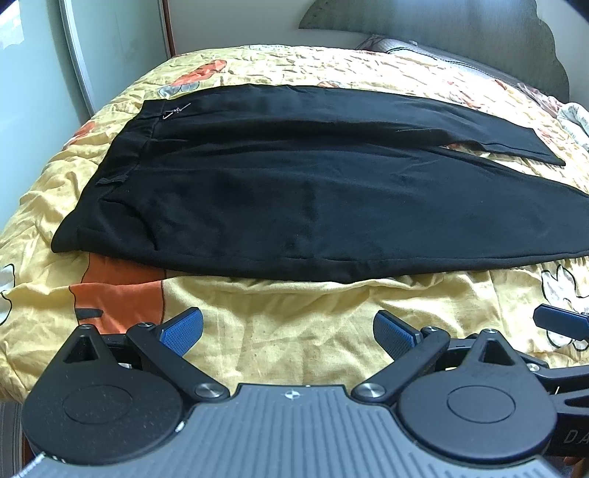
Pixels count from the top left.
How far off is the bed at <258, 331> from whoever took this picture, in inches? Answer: 7
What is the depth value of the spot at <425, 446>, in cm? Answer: 4
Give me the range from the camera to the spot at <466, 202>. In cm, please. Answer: 25
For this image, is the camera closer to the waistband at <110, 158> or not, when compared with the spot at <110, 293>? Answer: no
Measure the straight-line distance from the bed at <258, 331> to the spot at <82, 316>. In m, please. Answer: 0.14
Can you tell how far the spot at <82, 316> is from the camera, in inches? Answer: 7
